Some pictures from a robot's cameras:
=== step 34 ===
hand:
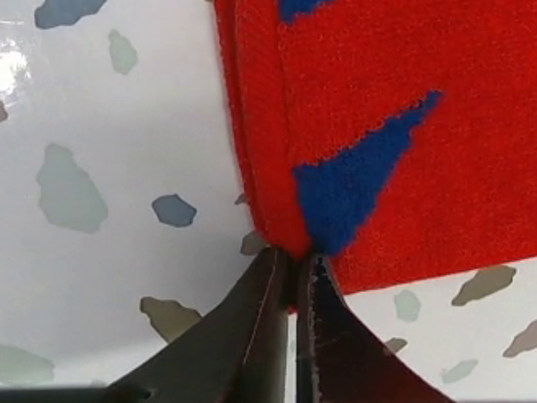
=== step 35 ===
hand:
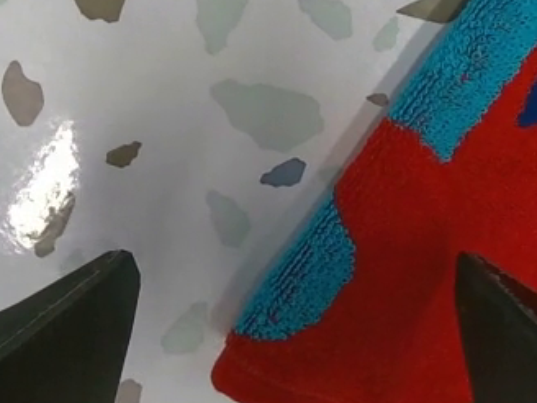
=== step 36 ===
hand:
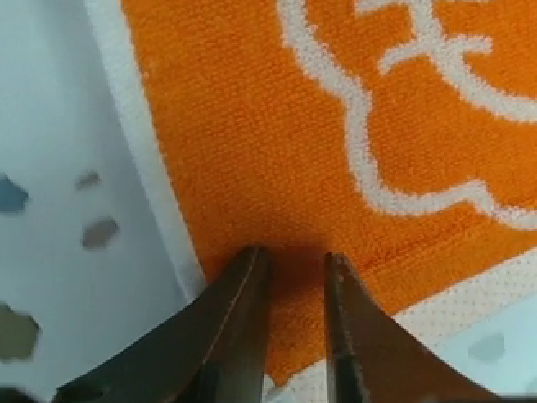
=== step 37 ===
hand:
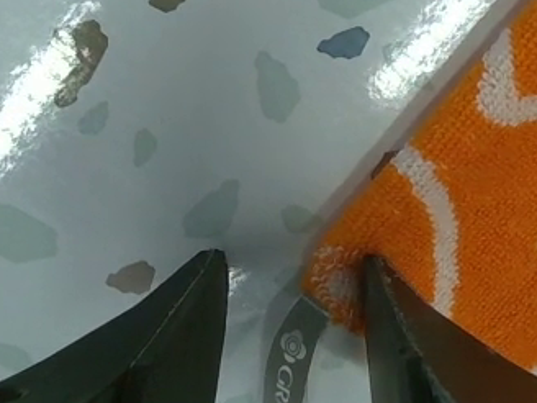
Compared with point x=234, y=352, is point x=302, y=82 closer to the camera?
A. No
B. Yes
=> B. Yes
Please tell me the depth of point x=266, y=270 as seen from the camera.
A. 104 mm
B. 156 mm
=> B. 156 mm
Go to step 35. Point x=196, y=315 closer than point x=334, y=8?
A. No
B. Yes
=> A. No
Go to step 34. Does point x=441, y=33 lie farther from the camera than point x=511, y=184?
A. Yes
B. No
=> B. No
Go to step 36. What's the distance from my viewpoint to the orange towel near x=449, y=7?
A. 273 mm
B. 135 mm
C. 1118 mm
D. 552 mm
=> B. 135 mm
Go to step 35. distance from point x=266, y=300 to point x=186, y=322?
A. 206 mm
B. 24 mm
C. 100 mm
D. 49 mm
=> B. 24 mm
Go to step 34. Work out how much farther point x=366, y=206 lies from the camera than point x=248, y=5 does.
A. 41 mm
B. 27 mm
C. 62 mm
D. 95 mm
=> B. 27 mm
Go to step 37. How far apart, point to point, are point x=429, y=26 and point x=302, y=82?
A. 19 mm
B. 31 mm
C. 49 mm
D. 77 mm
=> B. 31 mm
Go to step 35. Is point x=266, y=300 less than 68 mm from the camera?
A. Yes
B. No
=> B. No
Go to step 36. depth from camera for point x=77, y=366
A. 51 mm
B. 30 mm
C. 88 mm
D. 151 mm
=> D. 151 mm
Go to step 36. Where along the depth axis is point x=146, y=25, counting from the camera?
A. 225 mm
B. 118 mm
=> B. 118 mm
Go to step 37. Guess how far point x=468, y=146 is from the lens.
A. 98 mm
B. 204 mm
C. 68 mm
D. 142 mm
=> D. 142 mm
